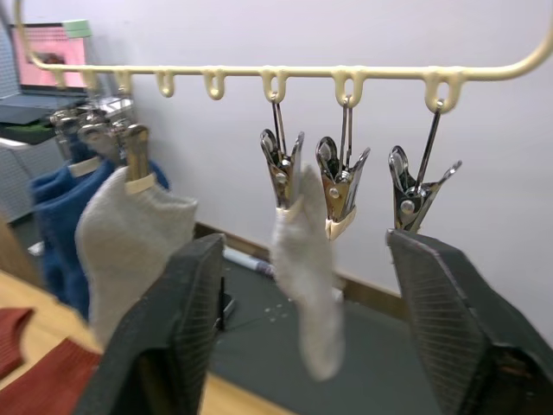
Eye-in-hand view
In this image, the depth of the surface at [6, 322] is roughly 13.7 inches.
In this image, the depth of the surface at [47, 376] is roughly 11.6 inches.
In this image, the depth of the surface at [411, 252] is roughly 3.5 inches.
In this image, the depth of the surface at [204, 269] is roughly 3.1 inches.
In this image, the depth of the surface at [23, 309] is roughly 14.3 inches.
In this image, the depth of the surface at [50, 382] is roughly 11.4 inches.
